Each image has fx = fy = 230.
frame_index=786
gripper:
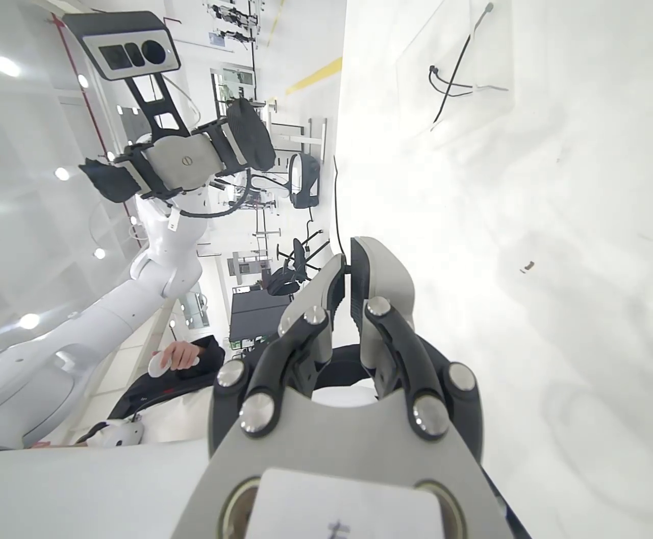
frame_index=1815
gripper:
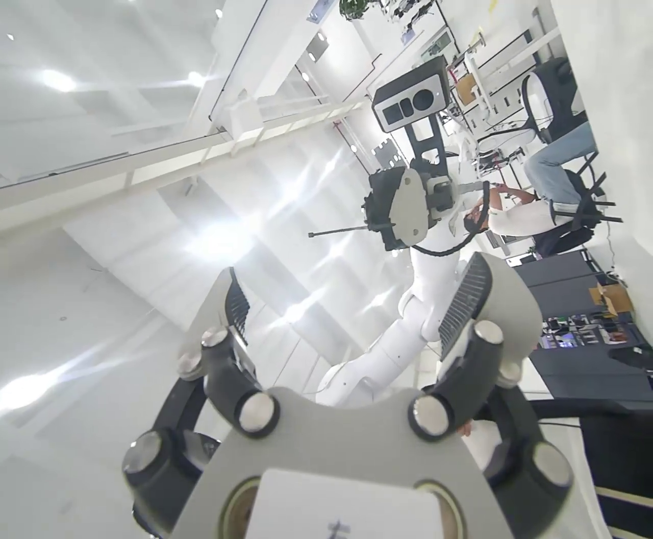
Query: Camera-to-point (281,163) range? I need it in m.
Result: The range from the camera to point (281,163) is 6.229 m.
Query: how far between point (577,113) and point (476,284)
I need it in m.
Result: From point (577,113) to point (476,284) it is 2.929 m.
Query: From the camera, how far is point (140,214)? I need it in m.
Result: The image puts point (140,214) at a depth of 4.264 m.
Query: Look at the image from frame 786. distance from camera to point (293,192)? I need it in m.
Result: The z-distance from the camera to point (293,192) is 2.990 m.
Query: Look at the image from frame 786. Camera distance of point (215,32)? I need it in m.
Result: The image puts point (215,32) at a depth of 4.656 m.
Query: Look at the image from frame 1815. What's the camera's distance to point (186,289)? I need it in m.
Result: Point (186,289) lies at roughly 4.538 m from the camera.
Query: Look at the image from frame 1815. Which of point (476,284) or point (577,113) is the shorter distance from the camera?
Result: Between point (476,284) and point (577,113), the one more in the foreground is point (476,284).
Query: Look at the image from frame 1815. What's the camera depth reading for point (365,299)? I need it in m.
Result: The range from the camera to point (365,299) is 6.860 m.
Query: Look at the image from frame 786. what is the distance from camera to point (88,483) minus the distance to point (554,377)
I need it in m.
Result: Along the viewing axis, point (88,483) lies beyond point (554,377) by 0.076 m.
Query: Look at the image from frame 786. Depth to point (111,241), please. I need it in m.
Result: From the lens, point (111,241) is about 4.215 m away.
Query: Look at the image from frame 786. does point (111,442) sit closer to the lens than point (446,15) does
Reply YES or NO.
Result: NO.
